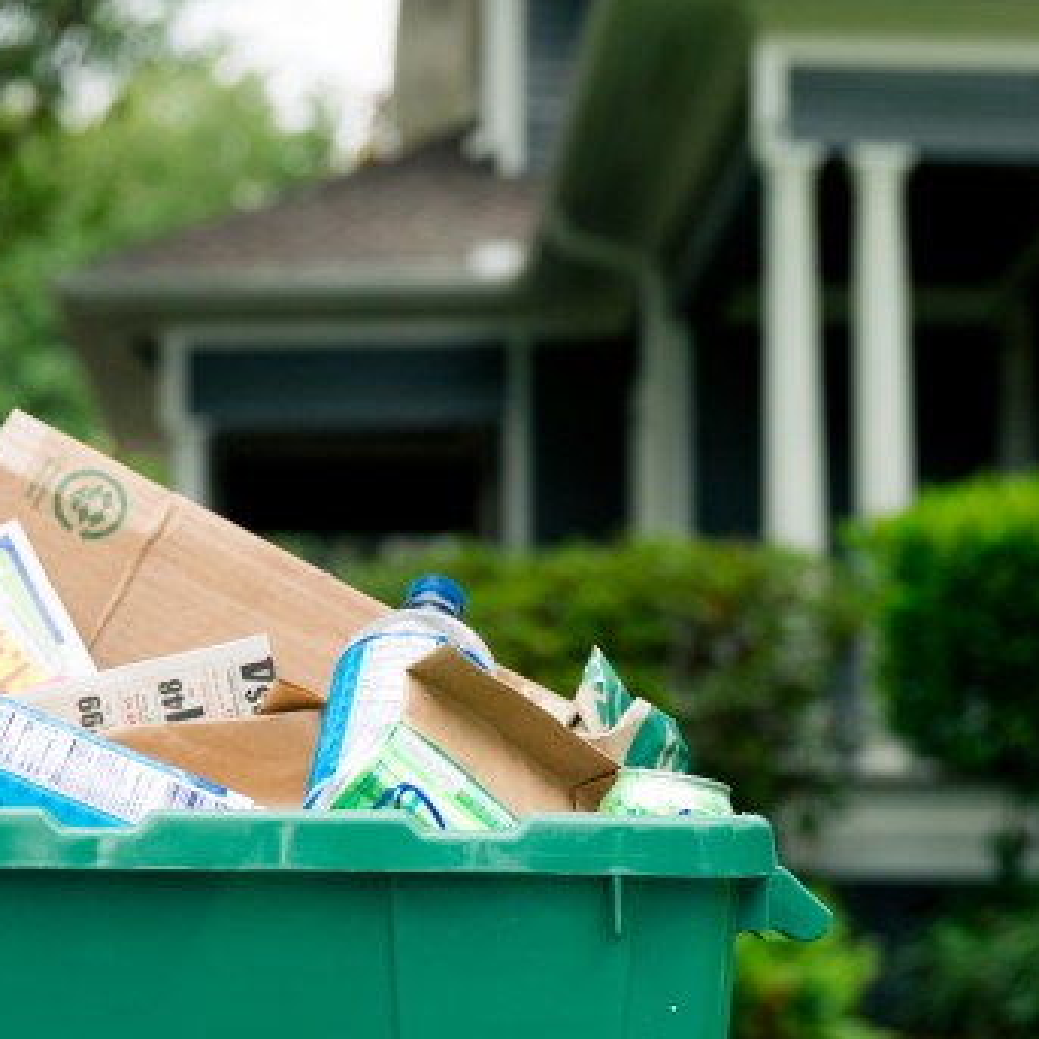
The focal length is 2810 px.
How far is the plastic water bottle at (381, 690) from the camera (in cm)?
264.5
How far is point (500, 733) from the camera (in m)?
2.709
